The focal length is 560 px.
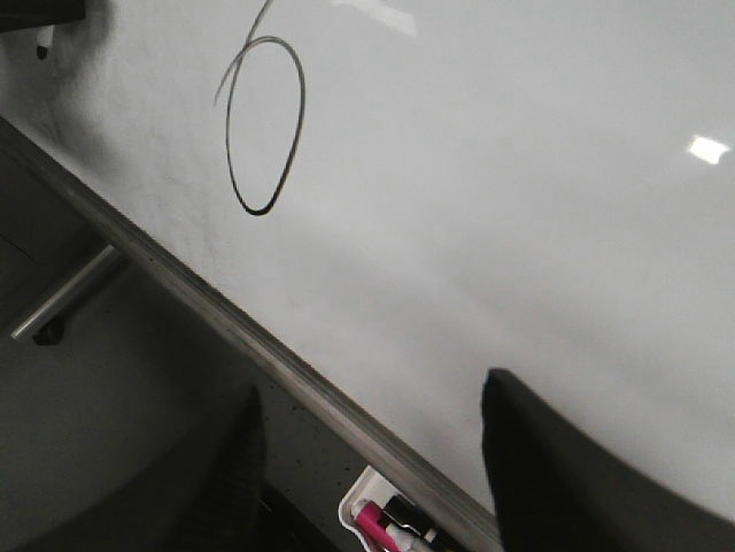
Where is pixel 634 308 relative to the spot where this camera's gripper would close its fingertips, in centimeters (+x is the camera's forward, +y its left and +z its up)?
(5.5, -7.9, 1.8)

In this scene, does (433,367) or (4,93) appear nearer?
(433,367)

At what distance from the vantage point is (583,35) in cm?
16.3

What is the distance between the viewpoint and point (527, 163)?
0.181m

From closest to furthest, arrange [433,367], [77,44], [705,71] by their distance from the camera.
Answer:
[705,71], [433,367], [77,44]

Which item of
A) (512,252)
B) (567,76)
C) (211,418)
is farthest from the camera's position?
(512,252)

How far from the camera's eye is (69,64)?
322 mm

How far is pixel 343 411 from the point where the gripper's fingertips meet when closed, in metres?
0.141

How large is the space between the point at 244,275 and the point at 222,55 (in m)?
0.101

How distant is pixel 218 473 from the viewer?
85 mm

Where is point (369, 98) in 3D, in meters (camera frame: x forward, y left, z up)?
(0.211, 0.001, 0.062)

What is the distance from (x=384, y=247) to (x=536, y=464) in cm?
14.2

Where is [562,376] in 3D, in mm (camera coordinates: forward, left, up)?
(192, -64, -38)

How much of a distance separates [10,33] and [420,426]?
345mm

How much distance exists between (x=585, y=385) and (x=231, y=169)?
178 mm

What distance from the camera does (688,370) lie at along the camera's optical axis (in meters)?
0.167

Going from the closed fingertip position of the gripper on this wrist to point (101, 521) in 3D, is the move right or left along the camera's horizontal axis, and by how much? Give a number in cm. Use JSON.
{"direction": "left", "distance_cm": 3.3}

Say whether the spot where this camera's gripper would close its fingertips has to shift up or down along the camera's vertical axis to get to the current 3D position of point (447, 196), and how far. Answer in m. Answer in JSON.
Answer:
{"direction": "up", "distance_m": 0.056}

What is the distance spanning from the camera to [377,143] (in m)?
0.213

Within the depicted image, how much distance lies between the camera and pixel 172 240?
303 millimetres

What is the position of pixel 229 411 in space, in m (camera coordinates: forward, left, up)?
(0.096, 0.024, -0.025)

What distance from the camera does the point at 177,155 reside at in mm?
284

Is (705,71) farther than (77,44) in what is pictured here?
No

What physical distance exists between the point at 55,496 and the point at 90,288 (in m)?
0.490

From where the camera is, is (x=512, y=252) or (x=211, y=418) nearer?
(x=211, y=418)

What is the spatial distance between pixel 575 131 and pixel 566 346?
70mm

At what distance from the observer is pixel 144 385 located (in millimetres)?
1323
